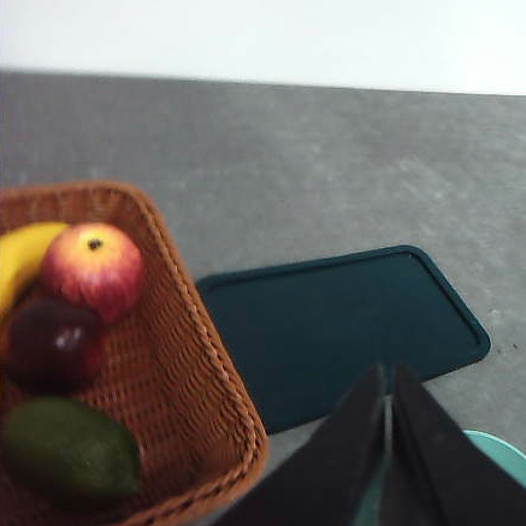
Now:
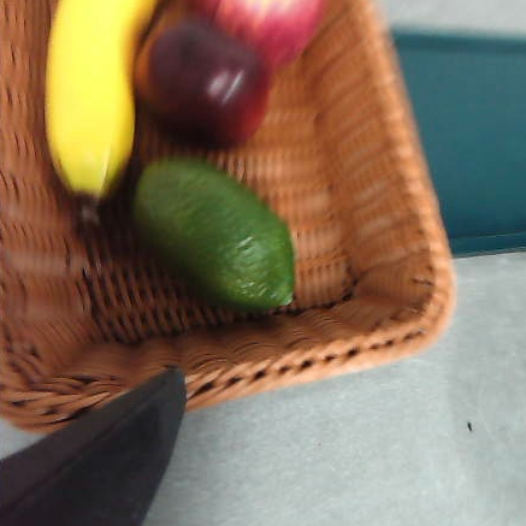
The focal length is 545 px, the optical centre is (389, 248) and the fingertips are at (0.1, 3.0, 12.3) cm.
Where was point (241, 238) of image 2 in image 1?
[87, 441]
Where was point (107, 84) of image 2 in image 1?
out of view
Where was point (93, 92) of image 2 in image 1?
out of view
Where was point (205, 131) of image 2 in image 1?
[56, 378]
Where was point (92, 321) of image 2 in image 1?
out of view
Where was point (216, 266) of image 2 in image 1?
[66, 467]
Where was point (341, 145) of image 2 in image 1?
[169, 364]
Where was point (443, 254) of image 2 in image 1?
[251, 415]
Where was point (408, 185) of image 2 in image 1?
[218, 375]
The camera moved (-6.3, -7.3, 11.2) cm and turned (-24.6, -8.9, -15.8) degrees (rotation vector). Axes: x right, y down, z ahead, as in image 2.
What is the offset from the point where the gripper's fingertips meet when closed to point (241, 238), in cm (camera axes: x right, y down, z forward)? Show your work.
In image 1: (87, 441)
Lens distortion: small
With the camera's turn undone = (87, 441) rotated by (24.6, 8.9, 15.8) degrees = (190, 128)
Disparity in y = 128 - 238 = -110 px
Pixels from centre = 128 - 248 = -120 px
Depth = (focal length * move down - pixels from centre * move ahead) / disparity = (545 * (-7.3) - (-120) * 11.2) / (-110) = (-3978.5 - (-1344)) / (-110) = -2634.5 / (-110) = 23.9 cm
Right of the camera = (x - centre x) * depth / focal length = (241 - 389) * 23.9 / 545 = -6.5 cm
Down from the camera = (y - centre y) * depth / focal length = (238 - 248) * 23.9 / 545 = -0.4 cm
Offset = (right, down, depth) - fingertips = (-6.5, -0.4, 23.9) - (0.1, 3.0, 12.3) = (-6.6, -3.4, 11.6) cm
Between the fingers? no
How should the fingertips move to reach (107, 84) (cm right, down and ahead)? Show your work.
In image 1: out of view, so can't triangulate
Depth by eye ~ 24.9 cm
Right of the camera = (x - centre x) * depth / focal length = (107 - 389) * 24.9 / 545 = -12.9 cm
Down from the camera = (y - centre y) * depth / focal length = (84 - 248) * 24.9 / 545 = -7.5 cm
Offset = (right, down, depth) - fingertips = (-12.9, -7.5, 24.9) - (0.1, 3.0, 12.3) = (-13.0, -10.5, 12.6) cm
Between the fingers? no
